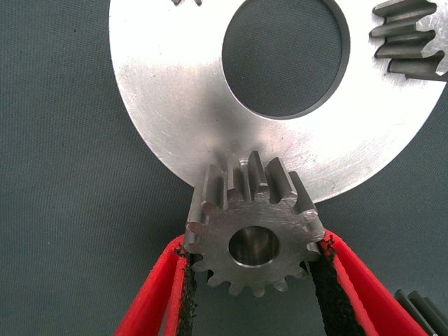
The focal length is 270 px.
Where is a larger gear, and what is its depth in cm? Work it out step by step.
Pixel: (245, 220)
Endpoints: (188, 251), (312, 203)
Size in pixels = √((312 − 188)² + (251 − 203)²) = 133 px
True size ≈ 3.8 cm
Distance = focal length × true size ÷ size in pixels = 270 × 3.8 ÷ 133 = 7.7 cm
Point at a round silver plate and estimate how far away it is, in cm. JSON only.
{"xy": [184, 108], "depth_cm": 11.0}
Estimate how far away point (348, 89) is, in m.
0.109
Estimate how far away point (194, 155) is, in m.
0.118
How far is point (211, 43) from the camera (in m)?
0.102
